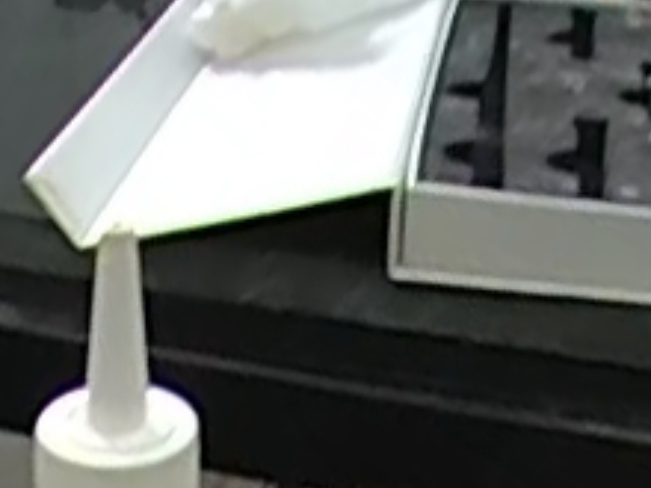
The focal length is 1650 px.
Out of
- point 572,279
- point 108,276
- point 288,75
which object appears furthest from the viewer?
point 288,75

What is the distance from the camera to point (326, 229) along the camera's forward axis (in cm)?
43.7

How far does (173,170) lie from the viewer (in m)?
0.474

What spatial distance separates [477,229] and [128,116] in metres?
0.133

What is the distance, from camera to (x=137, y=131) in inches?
19.62

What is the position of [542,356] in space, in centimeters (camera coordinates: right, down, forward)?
(5.6, 2.9, 43.0)

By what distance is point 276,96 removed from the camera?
51.2 centimetres

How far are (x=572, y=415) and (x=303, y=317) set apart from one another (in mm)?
79

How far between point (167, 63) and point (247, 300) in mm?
139

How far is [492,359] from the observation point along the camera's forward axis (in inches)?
16.77

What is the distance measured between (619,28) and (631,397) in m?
0.216

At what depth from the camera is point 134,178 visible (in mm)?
472

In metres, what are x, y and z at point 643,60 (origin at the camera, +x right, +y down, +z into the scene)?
(0.106, -0.061, 0.548)

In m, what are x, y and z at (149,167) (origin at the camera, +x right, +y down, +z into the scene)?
(-0.051, -0.022, 0.478)

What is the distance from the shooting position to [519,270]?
1.395 feet

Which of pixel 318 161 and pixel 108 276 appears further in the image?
pixel 318 161

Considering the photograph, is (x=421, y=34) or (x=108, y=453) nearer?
(x=108, y=453)

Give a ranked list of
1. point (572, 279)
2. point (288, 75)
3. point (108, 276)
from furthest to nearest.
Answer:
point (288, 75)
point (572, 279)
point (108, 276)

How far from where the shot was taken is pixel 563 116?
1.614 ft

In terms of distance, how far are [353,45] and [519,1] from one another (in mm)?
87

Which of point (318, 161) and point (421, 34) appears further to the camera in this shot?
point (421, 34)

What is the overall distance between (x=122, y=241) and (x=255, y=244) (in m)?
0.189

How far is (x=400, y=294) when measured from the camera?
435mm
